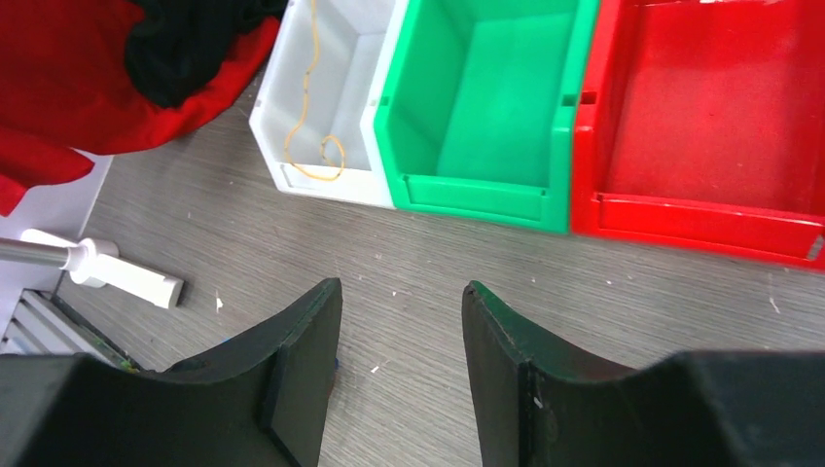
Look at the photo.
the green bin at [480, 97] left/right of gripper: Right.
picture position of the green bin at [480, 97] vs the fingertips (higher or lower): Higher.
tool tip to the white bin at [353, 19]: 32.6 centimetres.
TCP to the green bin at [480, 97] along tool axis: 20.8 centimetres.
